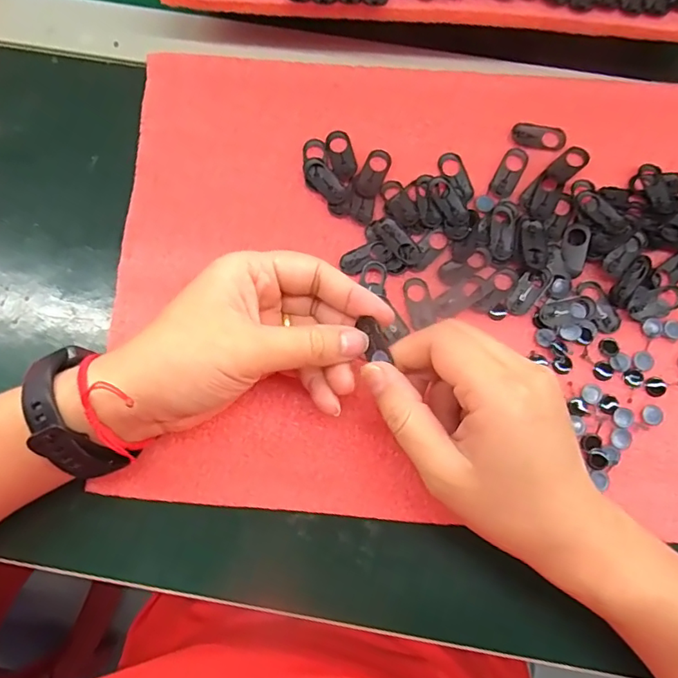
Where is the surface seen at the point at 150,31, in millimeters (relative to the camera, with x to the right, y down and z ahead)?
(-122, -199, 330)

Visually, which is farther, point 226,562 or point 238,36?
point 238,36

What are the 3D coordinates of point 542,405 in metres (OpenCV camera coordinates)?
(0.083, 0.027, 0.209)

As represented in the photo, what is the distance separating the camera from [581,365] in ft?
0.921

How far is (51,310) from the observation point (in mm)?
295

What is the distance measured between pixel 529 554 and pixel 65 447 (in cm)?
20.2

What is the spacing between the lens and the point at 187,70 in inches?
12.38

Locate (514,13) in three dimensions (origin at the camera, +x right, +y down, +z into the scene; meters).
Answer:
(0.098, -0.183, 0.287)

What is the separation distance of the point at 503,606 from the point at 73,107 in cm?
38.2

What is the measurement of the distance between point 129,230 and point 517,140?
23.5 cm

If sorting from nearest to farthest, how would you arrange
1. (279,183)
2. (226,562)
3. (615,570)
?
(615,570), (226,562), (279,183)

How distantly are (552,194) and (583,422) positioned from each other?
131mm

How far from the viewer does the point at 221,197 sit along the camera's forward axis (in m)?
0.299

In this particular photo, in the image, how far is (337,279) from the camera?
0.248m

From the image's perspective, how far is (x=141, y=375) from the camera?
0.704ft

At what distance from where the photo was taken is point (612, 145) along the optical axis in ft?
0.989

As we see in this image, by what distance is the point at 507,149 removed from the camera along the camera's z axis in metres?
0.303

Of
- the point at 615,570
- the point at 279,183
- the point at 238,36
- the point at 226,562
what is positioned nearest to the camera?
the point at 615,570

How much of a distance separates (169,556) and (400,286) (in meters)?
0.192

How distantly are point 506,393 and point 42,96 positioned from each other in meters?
0.328

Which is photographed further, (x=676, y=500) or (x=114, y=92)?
(x=114, y=92)

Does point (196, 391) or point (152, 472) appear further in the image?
point (152, 472)

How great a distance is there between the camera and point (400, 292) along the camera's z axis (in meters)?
0.289
